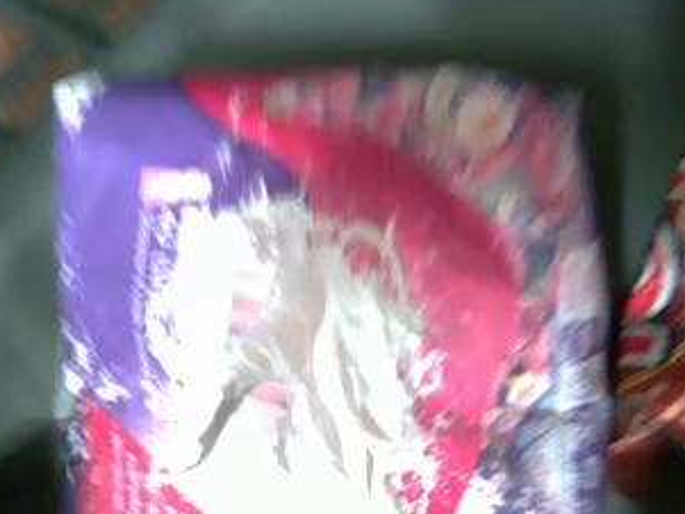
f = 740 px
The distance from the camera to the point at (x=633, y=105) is 20 centimeters.
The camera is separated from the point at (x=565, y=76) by 20 centimeters.
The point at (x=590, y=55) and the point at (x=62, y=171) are 14 centimeters apart.
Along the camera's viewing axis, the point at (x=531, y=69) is 20 centimeters out.
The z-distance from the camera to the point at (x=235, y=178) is 16 centimeters.
